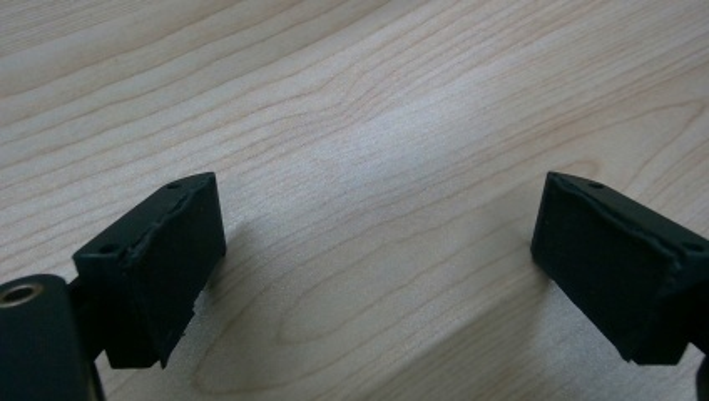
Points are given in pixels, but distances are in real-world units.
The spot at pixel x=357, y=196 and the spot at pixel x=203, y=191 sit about 4 centimeters from each other.
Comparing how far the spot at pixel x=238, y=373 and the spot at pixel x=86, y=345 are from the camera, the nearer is the spot at pixel x=86, y=345.
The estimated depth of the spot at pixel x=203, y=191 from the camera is 8 centimeters.
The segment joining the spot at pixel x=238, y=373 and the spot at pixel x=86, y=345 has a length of 4 centimeters.
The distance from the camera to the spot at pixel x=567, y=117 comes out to 12 centimeters.
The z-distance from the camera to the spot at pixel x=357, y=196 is 11 centimeters.
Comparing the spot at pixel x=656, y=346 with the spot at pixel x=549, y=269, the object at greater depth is the spot at pixel x=549, y=269.
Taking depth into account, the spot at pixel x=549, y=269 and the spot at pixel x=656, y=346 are 3 centimeters apart.
